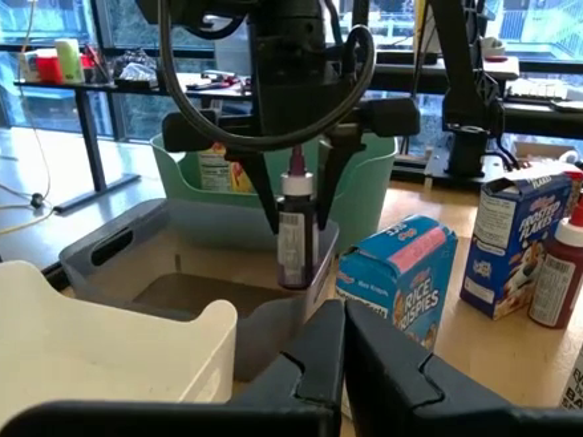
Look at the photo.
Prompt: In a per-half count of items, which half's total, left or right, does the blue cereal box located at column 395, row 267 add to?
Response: Right.

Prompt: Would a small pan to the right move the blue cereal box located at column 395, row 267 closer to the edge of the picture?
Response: No.

